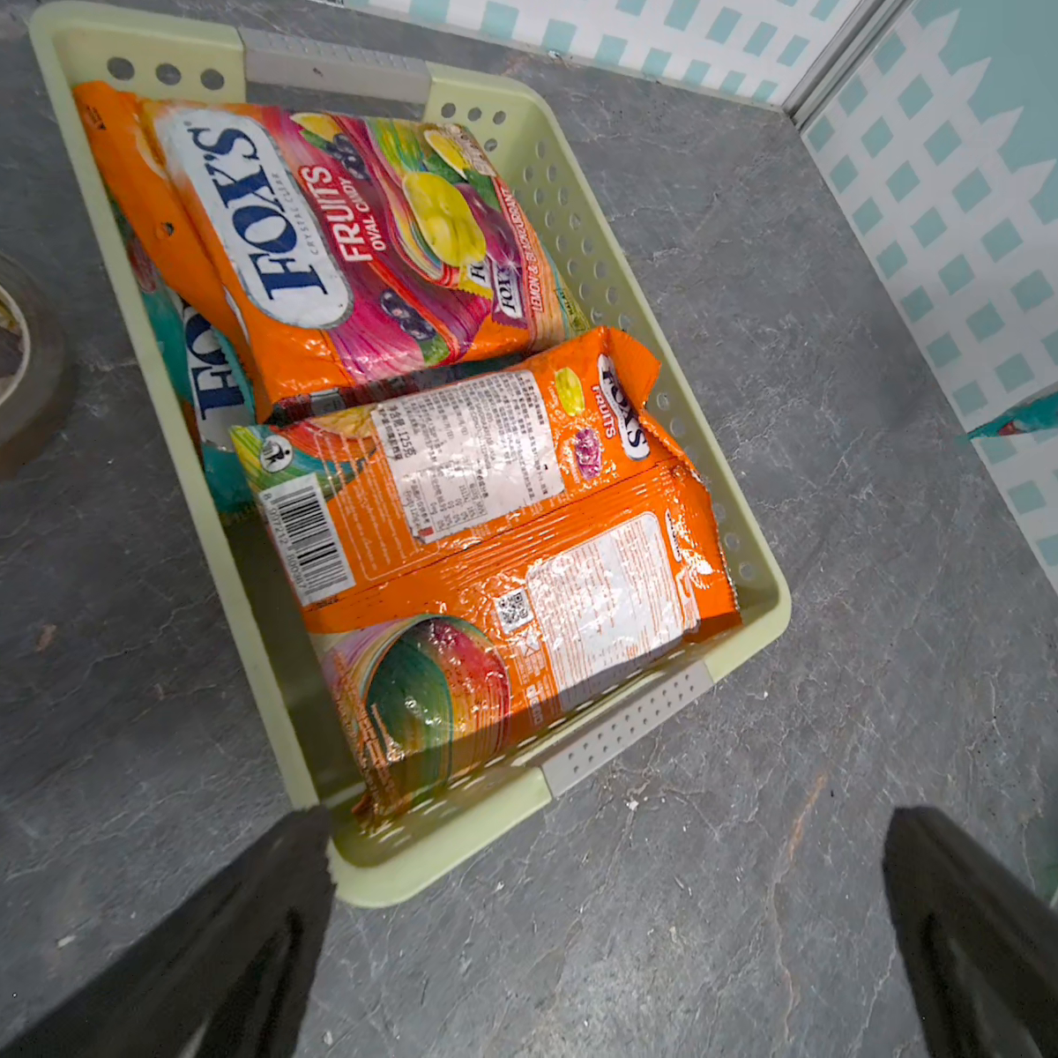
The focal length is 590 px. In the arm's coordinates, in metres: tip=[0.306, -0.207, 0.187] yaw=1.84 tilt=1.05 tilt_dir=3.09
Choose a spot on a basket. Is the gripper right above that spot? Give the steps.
Basket: pixel (161, 56)
Where the gripper would land: (444, 851)
Error right in the image ≈ -0.140 m
Error up in the image ≈ 0.246 m
Image right, in the arm's axes = (cos(yaw), sin(yaw)) = (cos(1.84), sin(1.84)) = (-0.266, 0.964)
Image up, in the arm's axes = (-sin(yaw), cos(yaw)) = (-0.964, -0.266)
Move = error right * image right + error up * image up = -0.140 * (-0.266, 0.964) + 0.246 * (-0.964, -0.266) = (-0.200, -0.200) m
New position = tip + move = (0.306, -0.207) + (-0.200, -0.200) = (0.106, -0.407) m
Length of the move = sqrt((-0.200)^2 + (-0.200)^2) = 0.283 m
Lined up (within 0.02 m)? 0.283 >= 0.02, so no
